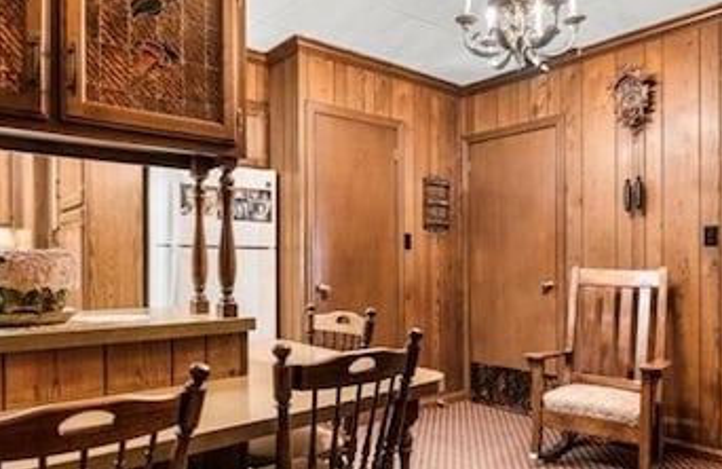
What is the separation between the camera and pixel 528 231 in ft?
14.8

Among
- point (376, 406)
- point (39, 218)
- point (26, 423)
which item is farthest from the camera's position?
point (39, 218)

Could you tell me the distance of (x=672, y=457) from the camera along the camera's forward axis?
351cm

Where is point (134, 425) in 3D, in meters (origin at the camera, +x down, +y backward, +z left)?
(0.34, -1.04, 0.40)

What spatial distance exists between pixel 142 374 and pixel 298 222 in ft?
7.85

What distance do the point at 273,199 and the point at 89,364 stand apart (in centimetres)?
248

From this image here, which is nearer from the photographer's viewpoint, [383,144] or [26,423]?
[26,423]

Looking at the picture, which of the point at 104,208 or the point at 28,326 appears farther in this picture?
the point at 104,208

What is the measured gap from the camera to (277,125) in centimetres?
429

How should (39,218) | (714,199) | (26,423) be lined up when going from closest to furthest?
(26,423) → (714,199) → (39,218)

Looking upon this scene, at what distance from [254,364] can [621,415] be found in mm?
2053

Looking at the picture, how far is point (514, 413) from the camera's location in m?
4.48

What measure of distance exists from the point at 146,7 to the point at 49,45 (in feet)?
1.05

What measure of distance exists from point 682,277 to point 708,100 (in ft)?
3.50

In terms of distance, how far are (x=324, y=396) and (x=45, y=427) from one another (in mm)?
963

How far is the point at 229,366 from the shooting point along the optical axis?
1.96 m

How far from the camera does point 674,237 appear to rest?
3.69 meters

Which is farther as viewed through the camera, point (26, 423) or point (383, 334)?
point (383, 334)

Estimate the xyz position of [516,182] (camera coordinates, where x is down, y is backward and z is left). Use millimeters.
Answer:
(-389, -4635, -1197)

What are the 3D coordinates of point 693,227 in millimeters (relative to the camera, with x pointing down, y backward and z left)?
(-38, -3604, -2009)

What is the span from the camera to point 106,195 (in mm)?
3872

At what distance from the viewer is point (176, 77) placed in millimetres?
1873

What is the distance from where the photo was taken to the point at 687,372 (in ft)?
11.8
